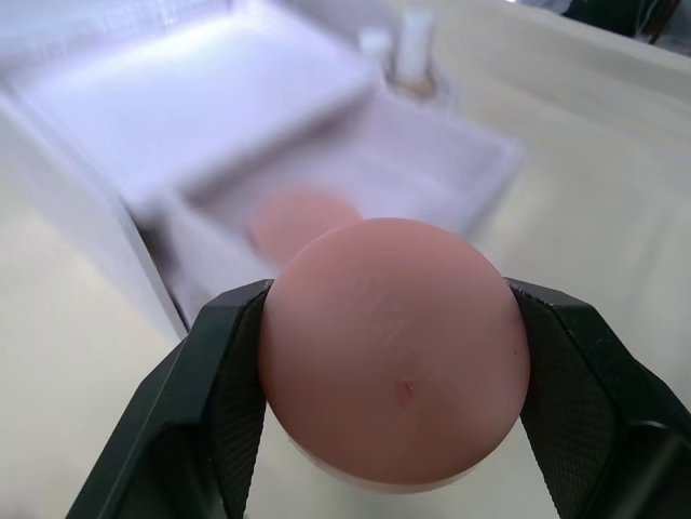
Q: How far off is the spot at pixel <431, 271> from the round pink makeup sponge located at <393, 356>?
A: 1.8 centimeters
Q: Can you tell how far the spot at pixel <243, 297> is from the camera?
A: 8.2 centimeters
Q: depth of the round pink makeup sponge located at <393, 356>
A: 7.5 centimeters
